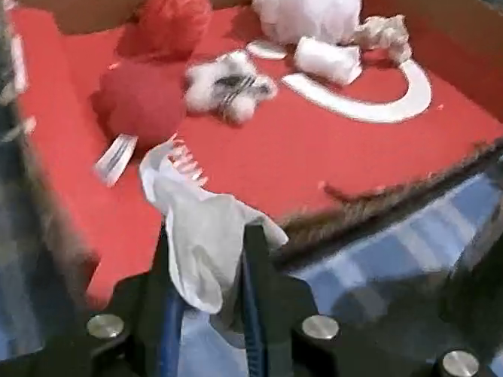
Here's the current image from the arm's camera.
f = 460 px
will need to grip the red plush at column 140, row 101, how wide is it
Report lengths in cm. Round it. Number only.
5
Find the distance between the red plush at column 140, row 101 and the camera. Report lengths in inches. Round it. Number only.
10
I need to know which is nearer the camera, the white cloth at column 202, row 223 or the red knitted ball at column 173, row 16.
white cloth
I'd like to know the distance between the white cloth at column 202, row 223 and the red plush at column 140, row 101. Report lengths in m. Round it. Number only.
0.16
